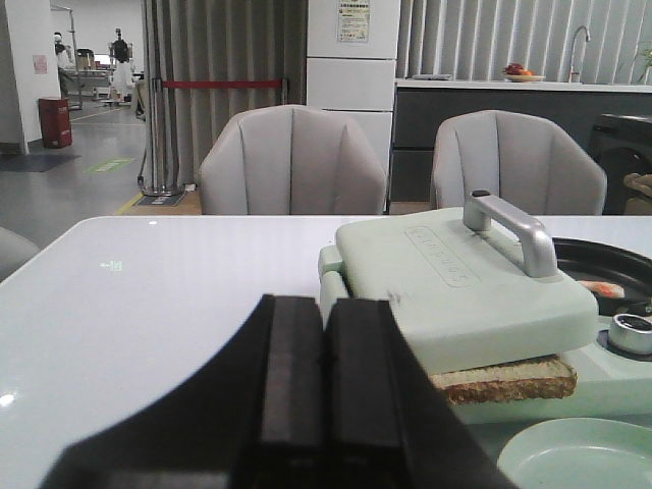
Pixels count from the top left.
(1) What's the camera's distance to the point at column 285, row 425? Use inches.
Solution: 3 inches.
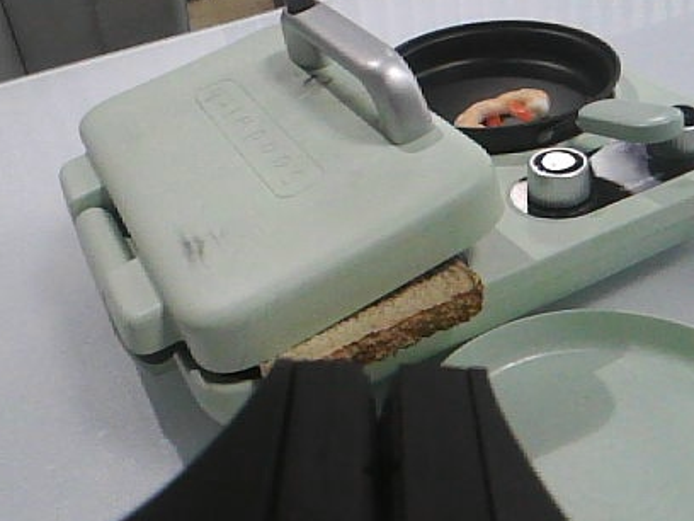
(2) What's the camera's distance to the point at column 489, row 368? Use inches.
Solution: 17 inches.
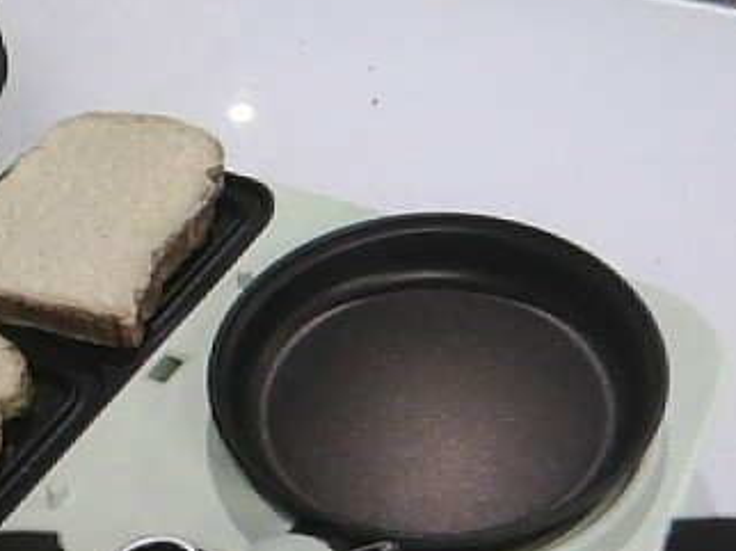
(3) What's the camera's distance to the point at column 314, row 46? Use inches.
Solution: 29 inches.
